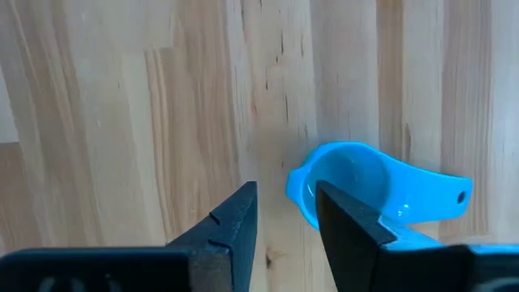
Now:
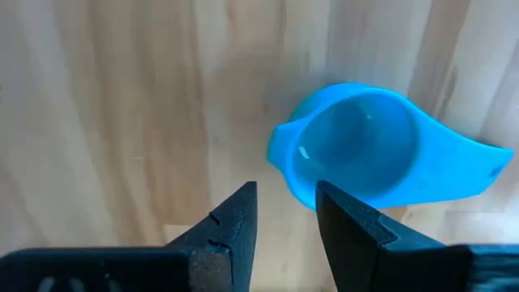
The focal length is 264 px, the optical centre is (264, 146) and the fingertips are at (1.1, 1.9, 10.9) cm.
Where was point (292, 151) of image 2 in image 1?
[302, 187]
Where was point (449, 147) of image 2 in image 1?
[415, 179]
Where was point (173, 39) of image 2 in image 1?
[218, 125]
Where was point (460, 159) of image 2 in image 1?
[425, 187]
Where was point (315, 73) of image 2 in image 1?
[312, 139]
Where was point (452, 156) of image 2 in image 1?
[418, 185]
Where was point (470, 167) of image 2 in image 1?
[437, 193]
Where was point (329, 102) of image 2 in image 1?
[321, 153]
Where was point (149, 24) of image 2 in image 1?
[203, 118]
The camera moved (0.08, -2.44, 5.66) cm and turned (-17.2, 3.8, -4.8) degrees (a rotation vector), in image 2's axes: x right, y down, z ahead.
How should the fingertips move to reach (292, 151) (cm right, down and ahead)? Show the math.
In image 1: (302, 187)
Lens distortion: small
Without the rotation = (302, 187) rotated by (17.2, -3.8, 4.8) degrees = (284, 109)
Disparity in y = 109 - 151 = -42 px
Pixels from centre = 109 - 146 = -37 px
Depth = (focal length * move down - pixels from centre * move ahead) / disparity = (264 * (-2.44) - (-37) * 5.66) / (-42) = (-644.16 - (-209.42)) / (-42) = -434.74 / (-42) = 10.4 cm
Right of the camera = (x - centre x) * depth / focal length = (292 - 264) * 10.4 / 264 = 1.1 cm
Down from the camera = (y - centre y) * depth / focal length = (151 - 146) * 10.4 / 264 = 0.2 cm
Offset = (right, down, depth) - fingertips = (1.1, 0.2, 10.4) - (1.1, 1.9, 10.9) = (0.0, -1.7, -0.5) cm
Would closing now pinch that exact spot? maybe
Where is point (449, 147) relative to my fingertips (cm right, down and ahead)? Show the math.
In image 1: (415, 179)
Lens distortion: small
Without the rotation = (415, 179) rotated by (17.2, -3.8, 4.8) degrees = (393, 111)
Disparity in x = 393 - 449 = -56 px
Pixels from centre = 393 - 264 = 129 px
Depth = (focal length * move right - pixels from centre * move ahead) / disparity = (264 * 0.08 - 129 * 5.66) / (-56) = (21.12 - 730.14) / (-56) = -709.02 / (-56) = 12.7 cm
Right of the camera = (x - centre x) * depth / focal length = (449 - 264) * 12.7 / 264 = 8.9 cm
Down from the camera = (y - centre y) * depth / focal length = (147 - 146) * 12.7 / 264 = 0.0 cm
Offset = (right, down, depth) - fingertips = (8.9, 0.0, 12.7) - (1.1, 1.9, 10.9) = (7.8, -1.9, 1.8) cm
Would closing now pinch that exact spot? no
